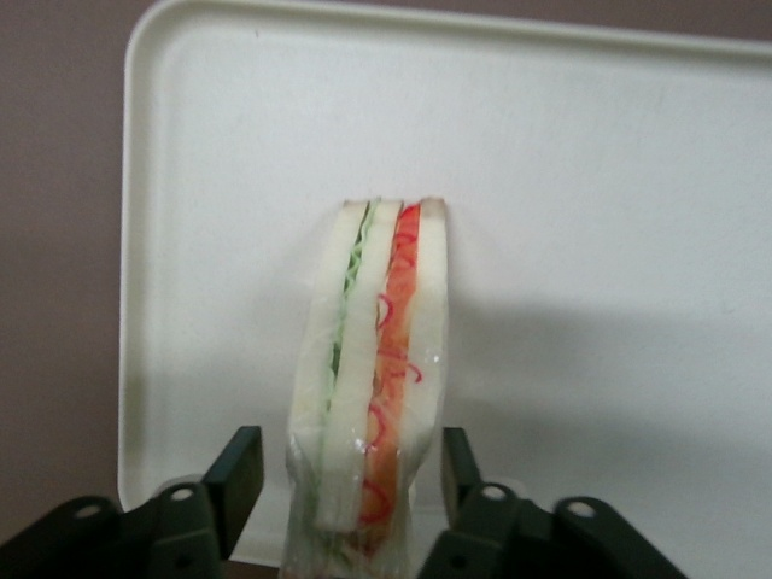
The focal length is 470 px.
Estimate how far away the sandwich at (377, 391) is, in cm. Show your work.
Physical span ≈ 4.8 cm
Endpoints: (294, 379), (442, 401)
Span in the image = √((442 - 294)² + (401 - 379)²) = 150 px
Distance = focal length · physical span / span in the image = 470 · 4.8 / 150 = 15.0 cm
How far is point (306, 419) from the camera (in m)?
0.144
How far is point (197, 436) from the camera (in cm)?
23.9
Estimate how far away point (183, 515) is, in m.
0.105
